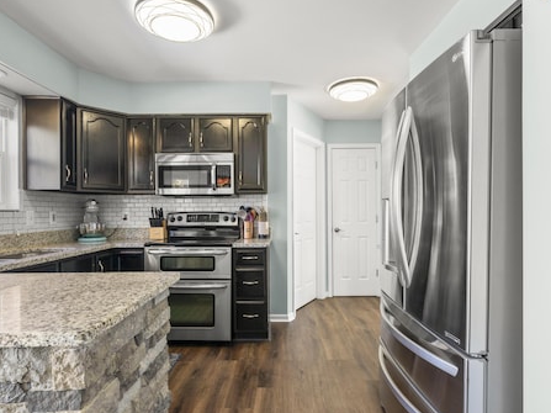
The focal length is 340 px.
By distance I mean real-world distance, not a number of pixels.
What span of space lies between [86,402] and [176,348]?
2.46 m

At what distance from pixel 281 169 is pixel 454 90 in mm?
2571

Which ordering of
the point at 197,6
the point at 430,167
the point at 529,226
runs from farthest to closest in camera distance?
the point at 197,6 > the point at 430,167 > the point at 529,226

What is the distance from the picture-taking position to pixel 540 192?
3.18ft

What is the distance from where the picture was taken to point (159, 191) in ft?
11.2

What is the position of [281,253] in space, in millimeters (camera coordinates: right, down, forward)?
(72, 512, 3650)

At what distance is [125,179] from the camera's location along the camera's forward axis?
3.45m

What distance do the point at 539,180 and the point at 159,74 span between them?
10.4 ft

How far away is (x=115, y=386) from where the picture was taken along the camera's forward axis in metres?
0.84

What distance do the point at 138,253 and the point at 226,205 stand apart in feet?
3.37

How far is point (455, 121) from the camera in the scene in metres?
1.22

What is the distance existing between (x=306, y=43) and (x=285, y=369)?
8.22 feet

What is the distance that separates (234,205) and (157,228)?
84 cm

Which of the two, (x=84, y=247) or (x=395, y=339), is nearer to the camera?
(x=395, y=339)

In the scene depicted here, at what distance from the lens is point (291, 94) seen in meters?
3.77

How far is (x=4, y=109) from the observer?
2.88 meters

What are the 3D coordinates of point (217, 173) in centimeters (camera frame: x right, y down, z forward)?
(-57, -33, 340)

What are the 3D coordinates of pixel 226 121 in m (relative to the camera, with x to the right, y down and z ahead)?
(-0.49, -0.85, 3.43)

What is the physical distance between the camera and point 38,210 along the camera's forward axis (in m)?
3.13

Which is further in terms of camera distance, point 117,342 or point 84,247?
point 84,247

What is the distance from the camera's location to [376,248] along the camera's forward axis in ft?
15.3

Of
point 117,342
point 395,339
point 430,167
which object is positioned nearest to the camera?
point 117,342

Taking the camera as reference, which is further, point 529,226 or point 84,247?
point 84,247
